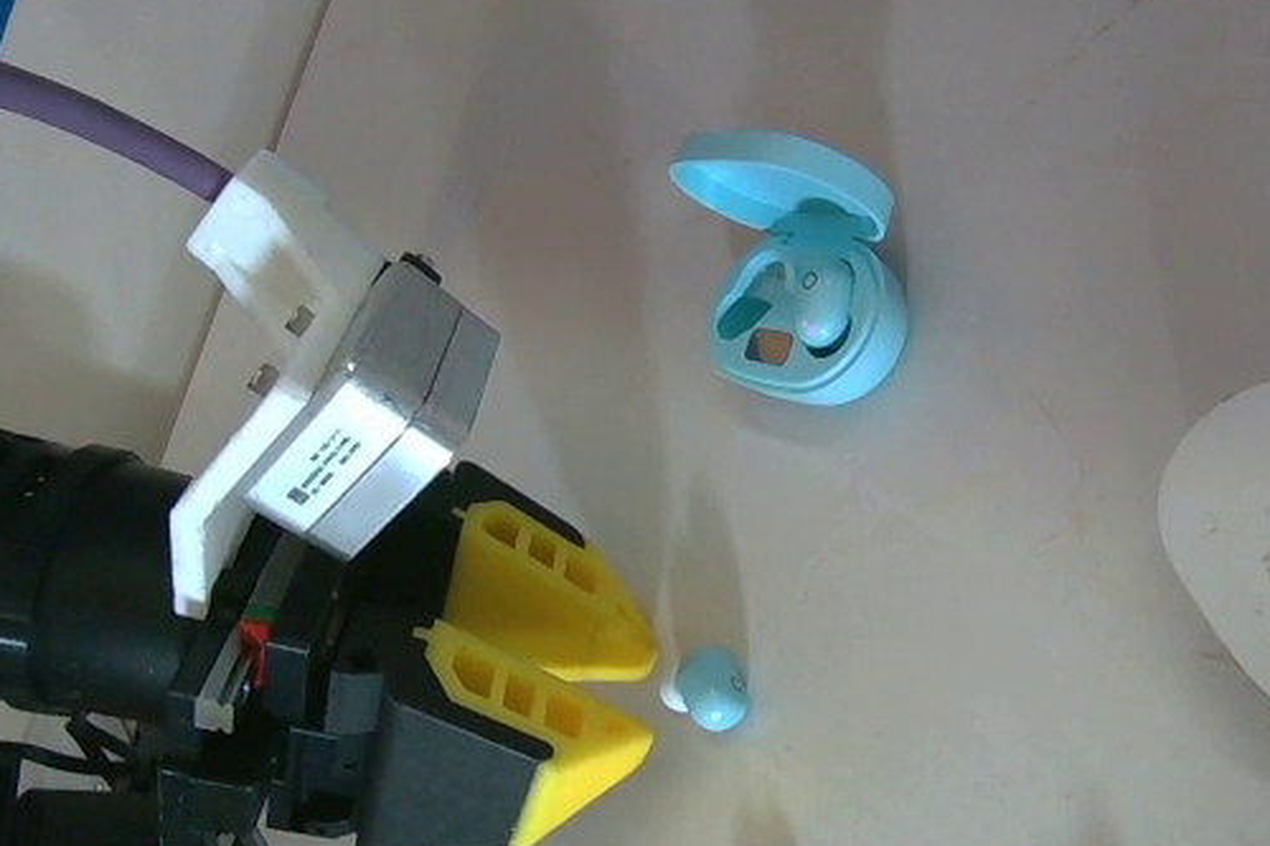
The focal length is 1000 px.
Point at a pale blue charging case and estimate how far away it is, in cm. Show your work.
Position in the image: (778, 179)
Edge pixels: (775, 134), (809, 403)
Size in pixels = √((809 - 775)² + (403 - 134)²) = 271 px
Actual size ≈ 6.1 cm
Depth = focal length · actual size / size in pixels = 1000 · 6.1 / 271 = 22.5 cm
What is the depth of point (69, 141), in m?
0.58
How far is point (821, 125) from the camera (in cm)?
28.1
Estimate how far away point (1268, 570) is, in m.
0.15
